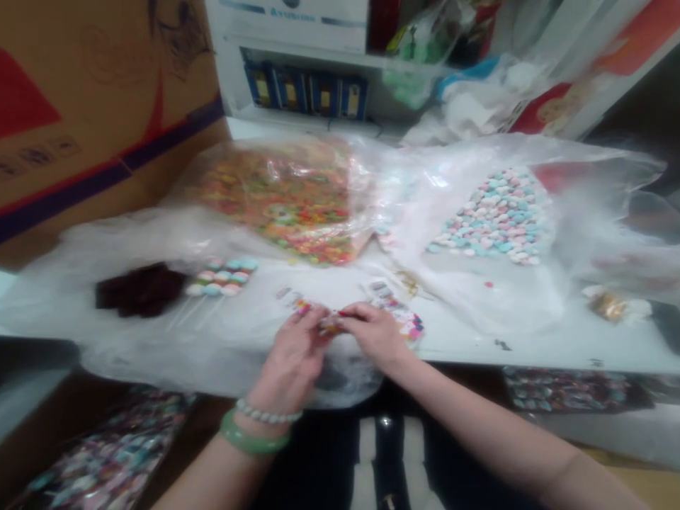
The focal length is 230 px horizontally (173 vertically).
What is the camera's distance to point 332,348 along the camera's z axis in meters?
0.371

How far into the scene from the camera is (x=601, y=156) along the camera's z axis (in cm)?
33.2

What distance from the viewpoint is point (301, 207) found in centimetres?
63.7

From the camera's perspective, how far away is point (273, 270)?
497 mm

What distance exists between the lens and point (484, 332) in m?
0.417

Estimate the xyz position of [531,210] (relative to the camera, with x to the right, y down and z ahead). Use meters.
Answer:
(0.533, -0.164, 0.572)

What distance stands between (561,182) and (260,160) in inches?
32.59

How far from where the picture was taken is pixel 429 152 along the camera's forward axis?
626 millimetres

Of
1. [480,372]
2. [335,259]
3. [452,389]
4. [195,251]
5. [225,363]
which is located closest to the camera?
[452,389]

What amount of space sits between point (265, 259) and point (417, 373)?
0.405 m

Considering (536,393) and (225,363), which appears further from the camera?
(536,393)

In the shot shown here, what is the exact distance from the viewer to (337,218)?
23.93 inches

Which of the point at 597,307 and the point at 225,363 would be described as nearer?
the point at 225,363

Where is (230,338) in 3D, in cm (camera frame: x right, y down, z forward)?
(-16.0, 16.4, 35.1)

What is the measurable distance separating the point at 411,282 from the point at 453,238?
232 mm

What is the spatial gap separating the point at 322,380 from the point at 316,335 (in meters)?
0.078

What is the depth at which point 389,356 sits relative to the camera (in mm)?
261

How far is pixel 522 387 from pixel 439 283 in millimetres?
463

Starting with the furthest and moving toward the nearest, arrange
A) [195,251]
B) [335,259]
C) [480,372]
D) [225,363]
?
[480,372] → [335,259] → [195,251] → [225,363]

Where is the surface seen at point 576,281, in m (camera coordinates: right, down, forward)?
(0.581, 0.085, 0.487)

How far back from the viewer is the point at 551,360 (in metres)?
0.389

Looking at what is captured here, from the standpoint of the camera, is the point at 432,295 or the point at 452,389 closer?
the point at 452,389

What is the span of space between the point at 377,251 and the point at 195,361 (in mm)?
410
